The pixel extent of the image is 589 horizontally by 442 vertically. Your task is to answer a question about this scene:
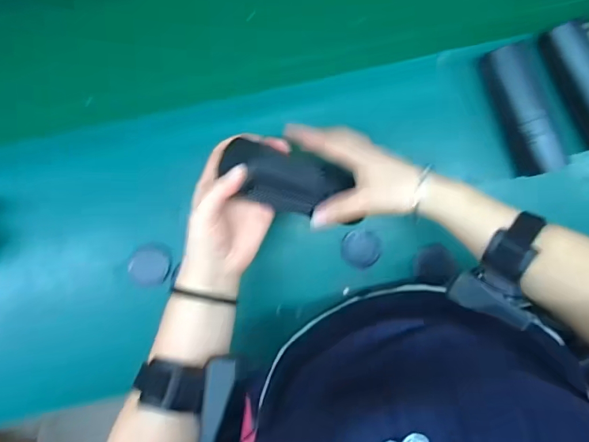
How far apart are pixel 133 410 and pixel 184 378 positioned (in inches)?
1.74

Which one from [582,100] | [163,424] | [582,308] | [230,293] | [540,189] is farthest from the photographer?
[540,189]

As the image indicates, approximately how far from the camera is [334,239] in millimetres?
555

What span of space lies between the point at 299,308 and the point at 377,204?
229 millimetres

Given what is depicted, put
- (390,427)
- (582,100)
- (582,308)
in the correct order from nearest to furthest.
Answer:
(390,427) < (582,308) < (582,100)

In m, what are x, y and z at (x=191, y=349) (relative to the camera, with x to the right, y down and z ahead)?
(-0.084, 0.106, 0.388)

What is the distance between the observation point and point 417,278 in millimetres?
528

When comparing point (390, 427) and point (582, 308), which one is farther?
point (582, 308)

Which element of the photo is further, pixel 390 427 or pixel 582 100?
pixel 582 100

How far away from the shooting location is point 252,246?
1.358 ft

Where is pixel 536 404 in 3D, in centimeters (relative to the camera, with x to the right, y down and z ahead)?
(12.1, 9.0, 21.2)

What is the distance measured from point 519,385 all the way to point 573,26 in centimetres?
46.9

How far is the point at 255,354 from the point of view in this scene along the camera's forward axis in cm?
55.6

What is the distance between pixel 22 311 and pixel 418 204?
0.53 m

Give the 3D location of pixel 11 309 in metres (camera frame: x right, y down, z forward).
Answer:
(-0.366, 0.109, 0.614)

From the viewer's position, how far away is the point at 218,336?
0.40 meters

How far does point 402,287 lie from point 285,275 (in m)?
0.15

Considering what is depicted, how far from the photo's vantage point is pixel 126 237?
26.21 inches

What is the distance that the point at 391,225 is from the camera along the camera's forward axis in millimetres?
534

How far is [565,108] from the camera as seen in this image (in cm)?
49.1

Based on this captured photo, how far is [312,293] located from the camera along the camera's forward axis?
1.859 feet

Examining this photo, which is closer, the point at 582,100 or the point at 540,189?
the point at 582,100

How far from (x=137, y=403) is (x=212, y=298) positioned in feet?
0.31
